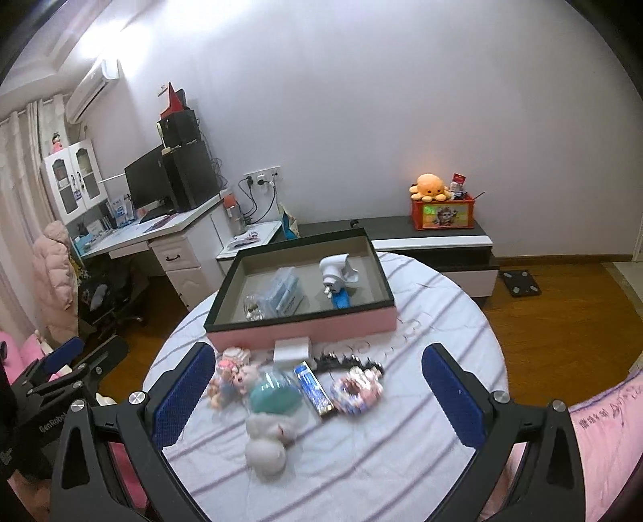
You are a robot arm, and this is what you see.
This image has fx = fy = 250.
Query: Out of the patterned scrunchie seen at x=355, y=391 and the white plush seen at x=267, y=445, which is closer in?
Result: The white plush
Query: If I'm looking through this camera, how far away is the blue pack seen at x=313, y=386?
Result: ~27.8 centimetres
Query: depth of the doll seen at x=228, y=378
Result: ~28.0 centimetres
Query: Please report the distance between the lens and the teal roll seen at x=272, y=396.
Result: ~25.3 centimetres
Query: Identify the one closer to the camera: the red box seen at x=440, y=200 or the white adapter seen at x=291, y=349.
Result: The white adapter
